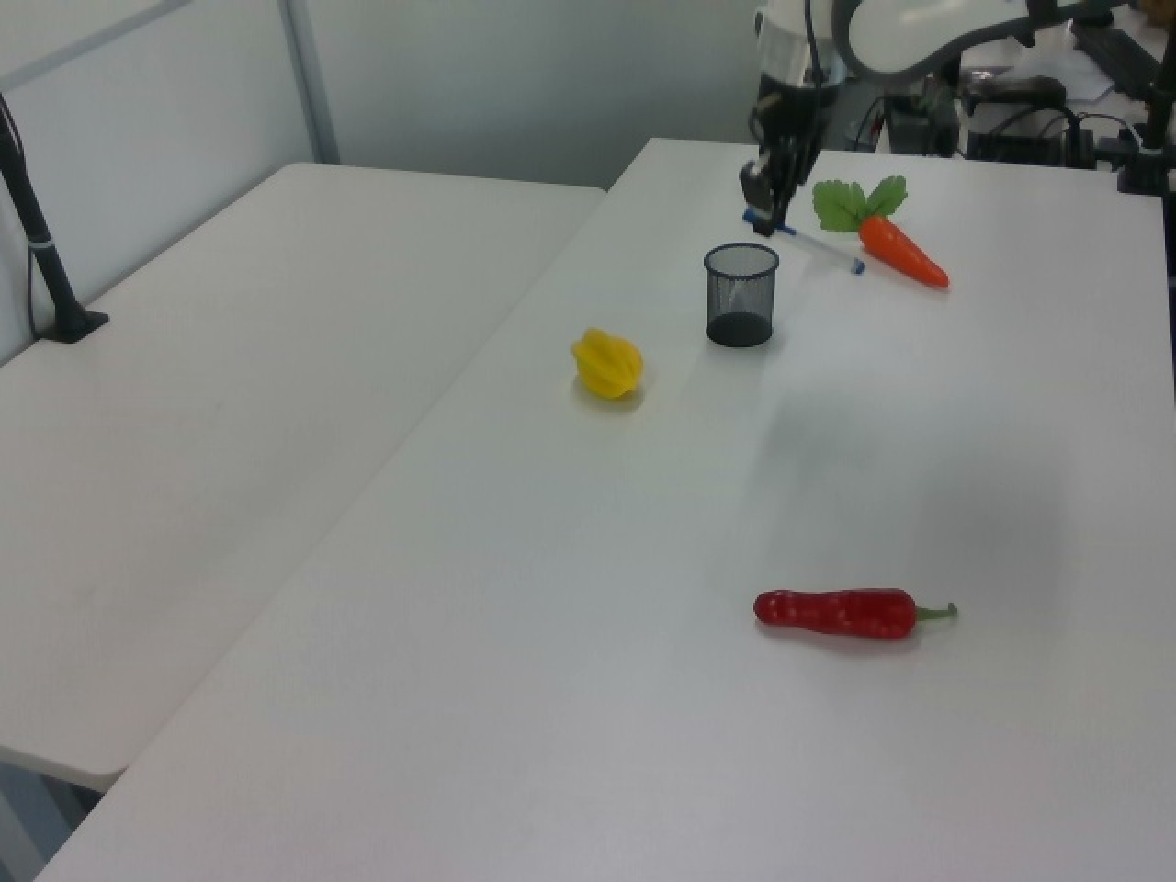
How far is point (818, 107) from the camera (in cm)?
106.1
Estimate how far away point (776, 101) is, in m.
1.063
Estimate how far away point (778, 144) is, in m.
1.088
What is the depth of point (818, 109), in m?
1.063
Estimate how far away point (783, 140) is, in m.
1.091
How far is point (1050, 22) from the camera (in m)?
0.855
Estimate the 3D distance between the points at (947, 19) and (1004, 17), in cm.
4.2
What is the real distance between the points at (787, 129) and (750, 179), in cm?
5.8
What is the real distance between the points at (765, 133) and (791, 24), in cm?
11.3
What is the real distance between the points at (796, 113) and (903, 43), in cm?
18.3
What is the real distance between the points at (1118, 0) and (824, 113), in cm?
29.1
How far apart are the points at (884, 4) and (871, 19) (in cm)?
1.4
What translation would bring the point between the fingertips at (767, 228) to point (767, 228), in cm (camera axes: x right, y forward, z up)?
-0.3, -2.0, -0.4
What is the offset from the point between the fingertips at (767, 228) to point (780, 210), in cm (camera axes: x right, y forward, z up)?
1.2, -1.1, 1.7
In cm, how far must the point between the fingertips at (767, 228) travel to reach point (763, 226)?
2.7
